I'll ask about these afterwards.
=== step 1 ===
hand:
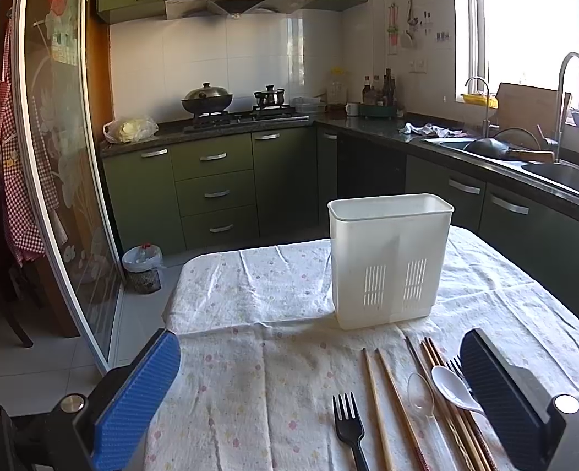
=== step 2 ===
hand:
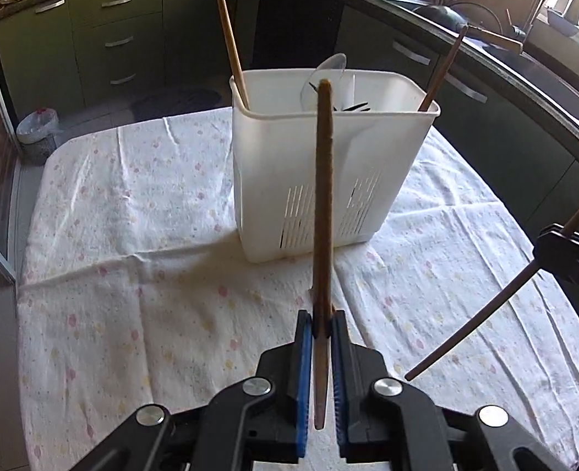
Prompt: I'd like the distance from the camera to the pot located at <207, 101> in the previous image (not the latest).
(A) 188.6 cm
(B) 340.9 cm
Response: A

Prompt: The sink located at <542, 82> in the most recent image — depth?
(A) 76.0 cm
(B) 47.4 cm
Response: A

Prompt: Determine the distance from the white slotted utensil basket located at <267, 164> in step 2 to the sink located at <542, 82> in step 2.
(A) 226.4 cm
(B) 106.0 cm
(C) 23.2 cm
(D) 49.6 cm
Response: B

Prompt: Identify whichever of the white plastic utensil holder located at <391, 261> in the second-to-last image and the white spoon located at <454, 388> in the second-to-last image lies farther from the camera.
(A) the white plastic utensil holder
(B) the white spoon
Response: A

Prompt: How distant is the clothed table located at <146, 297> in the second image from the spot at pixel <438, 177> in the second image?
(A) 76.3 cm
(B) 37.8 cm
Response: B

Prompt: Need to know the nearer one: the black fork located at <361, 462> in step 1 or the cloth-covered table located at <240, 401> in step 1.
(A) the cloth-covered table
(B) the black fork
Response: B

